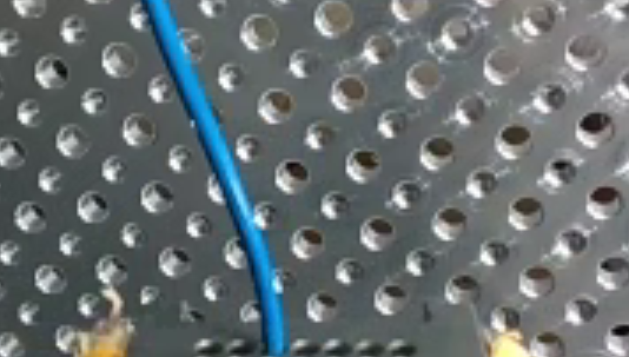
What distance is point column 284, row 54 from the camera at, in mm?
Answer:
280 mm
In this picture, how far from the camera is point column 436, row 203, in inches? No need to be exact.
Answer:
11 in
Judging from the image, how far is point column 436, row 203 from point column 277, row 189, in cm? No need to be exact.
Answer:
4 cm
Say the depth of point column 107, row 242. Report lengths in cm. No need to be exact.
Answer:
31 cm
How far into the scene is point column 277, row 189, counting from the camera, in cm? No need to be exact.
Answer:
29 cm
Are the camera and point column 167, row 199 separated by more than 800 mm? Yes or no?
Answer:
No
